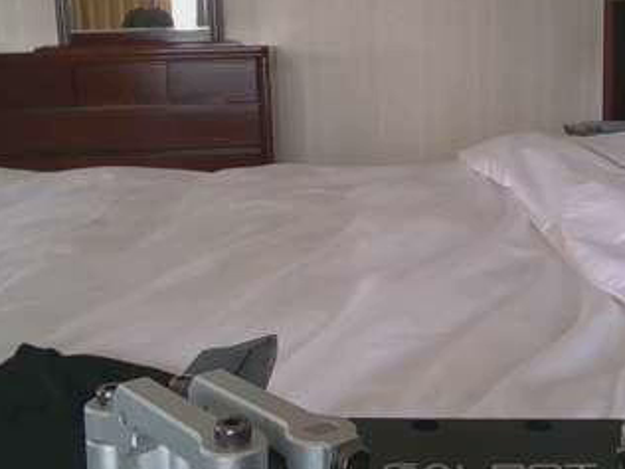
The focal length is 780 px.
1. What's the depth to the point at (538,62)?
356 cm.
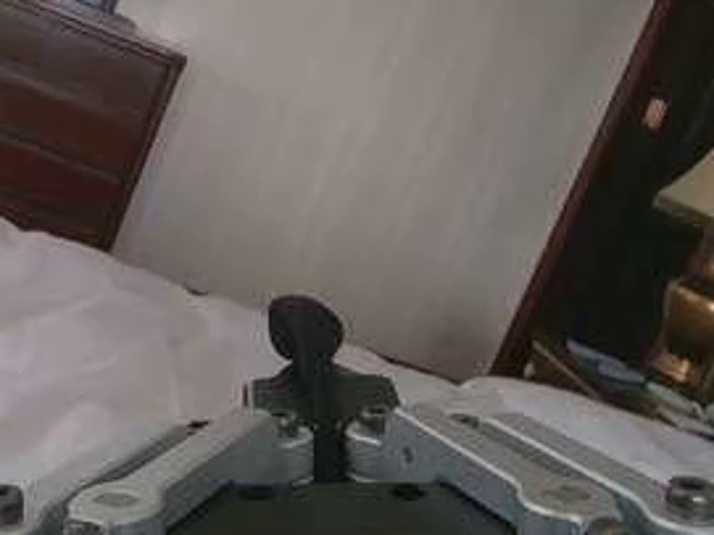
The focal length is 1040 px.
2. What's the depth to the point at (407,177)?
379 cm.
